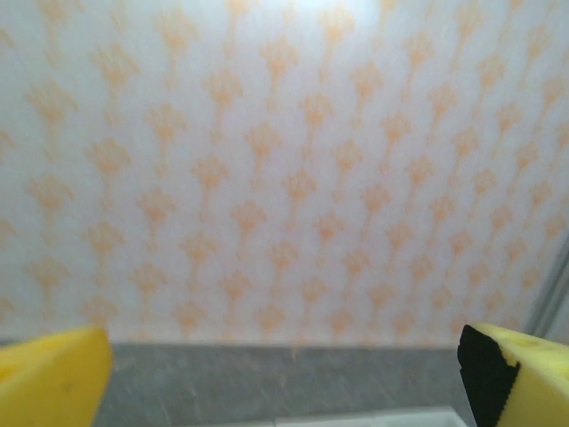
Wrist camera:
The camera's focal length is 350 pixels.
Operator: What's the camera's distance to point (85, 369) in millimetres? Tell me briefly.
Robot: I'd say 84 mm.
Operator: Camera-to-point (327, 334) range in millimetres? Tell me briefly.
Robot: I'd estimate 674 mm.
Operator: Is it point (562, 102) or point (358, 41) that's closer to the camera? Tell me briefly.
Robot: That's point (358, 41).
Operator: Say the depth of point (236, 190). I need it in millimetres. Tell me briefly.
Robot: About 550 mm from the camera.
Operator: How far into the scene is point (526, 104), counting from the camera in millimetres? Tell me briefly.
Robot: Looks like 623 mm.
